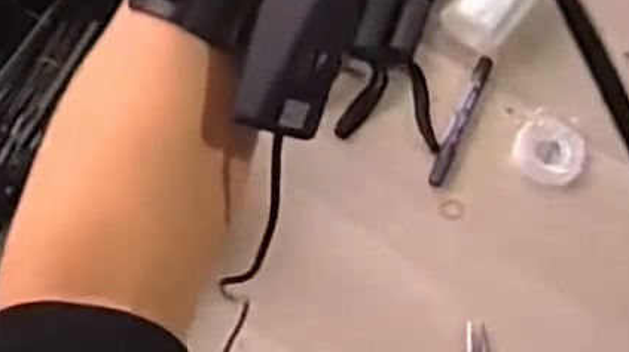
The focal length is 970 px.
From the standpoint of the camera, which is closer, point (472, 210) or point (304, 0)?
point (304, 0)

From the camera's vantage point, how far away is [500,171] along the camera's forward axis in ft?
2.824

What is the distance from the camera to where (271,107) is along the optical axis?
0.338 m

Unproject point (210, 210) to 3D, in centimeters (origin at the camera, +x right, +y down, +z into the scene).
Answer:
(-3.9, 1.3, 36.5)

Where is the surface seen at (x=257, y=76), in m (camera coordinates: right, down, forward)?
(-0.020, -0.035, 0.335)

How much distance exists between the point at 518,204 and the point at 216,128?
54.1 cm

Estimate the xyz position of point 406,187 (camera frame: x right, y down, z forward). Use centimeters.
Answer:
(8.1, 1.0, 86.1)

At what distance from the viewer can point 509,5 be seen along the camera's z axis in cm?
86.2

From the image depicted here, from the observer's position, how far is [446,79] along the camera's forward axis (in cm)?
88.5

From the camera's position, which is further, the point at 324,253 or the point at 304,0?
the point at 324,253

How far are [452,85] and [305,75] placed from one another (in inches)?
22.03

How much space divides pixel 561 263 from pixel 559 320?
0.156 ft

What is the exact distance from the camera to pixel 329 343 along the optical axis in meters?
0.822

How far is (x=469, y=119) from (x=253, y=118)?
21.82 inches

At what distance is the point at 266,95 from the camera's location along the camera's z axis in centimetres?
33.6

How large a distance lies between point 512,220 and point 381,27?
20.5cm

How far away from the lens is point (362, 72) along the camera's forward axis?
0.882m

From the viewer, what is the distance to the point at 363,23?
855 millimetres

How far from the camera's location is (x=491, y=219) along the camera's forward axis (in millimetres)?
852

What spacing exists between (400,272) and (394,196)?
6.7cm

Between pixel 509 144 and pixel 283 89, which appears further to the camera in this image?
pixel 509 144
